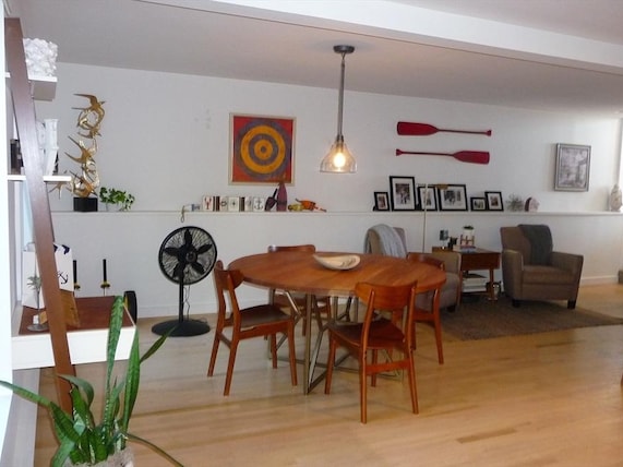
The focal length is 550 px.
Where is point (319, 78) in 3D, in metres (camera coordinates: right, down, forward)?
(0.07, -1.47, 5.19)

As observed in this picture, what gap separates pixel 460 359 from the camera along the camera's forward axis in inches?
164

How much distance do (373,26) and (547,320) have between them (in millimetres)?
3627

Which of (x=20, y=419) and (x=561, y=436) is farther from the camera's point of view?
(x=561, y=436)

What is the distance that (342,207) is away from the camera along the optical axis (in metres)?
6.03

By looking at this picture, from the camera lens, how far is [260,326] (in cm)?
346

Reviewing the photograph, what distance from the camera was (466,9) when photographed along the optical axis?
3.12 meters

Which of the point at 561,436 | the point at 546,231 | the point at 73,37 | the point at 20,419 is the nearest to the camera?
the point at 20,419

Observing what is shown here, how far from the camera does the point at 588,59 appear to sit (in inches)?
145

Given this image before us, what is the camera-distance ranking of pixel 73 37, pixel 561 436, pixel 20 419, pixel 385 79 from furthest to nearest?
pixel 385 79 → pixel 73 37 → pixel 561 436 → pixel 20 419

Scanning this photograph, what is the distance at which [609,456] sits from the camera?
9.07 ft

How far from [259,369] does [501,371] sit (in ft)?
5.70

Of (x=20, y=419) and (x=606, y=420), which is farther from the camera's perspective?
(x=606, y=420)

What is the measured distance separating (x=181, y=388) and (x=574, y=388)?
8.51 feet

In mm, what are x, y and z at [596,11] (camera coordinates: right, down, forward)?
(1603, -1249, 3063)

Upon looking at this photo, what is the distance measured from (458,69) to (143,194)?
120 inches

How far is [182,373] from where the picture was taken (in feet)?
12.3

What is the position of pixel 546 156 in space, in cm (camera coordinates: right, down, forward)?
(304, -100, 706)

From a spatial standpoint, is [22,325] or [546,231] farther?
[546,231]

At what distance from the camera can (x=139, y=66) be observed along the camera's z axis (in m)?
4.87

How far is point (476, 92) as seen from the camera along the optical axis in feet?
18.7

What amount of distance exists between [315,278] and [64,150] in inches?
115

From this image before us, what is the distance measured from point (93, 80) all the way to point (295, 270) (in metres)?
2.79
